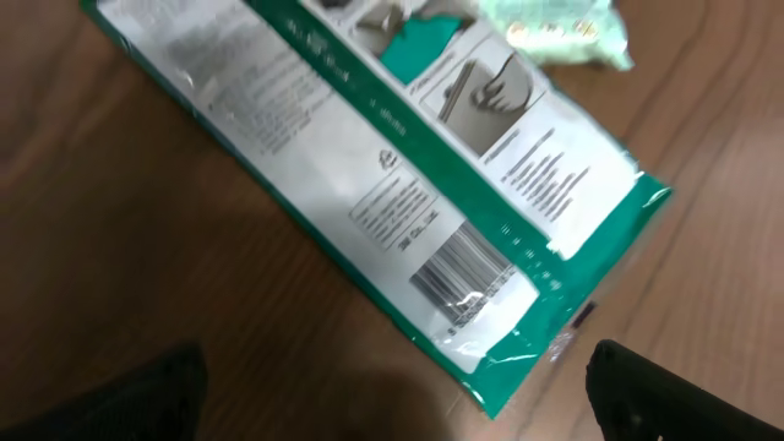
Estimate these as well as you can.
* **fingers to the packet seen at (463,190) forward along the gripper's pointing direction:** 9.6 cm
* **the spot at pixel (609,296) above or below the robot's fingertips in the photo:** above
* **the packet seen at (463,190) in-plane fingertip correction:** right 3.1 cm / up 0.6 cm
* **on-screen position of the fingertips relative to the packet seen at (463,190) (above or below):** below
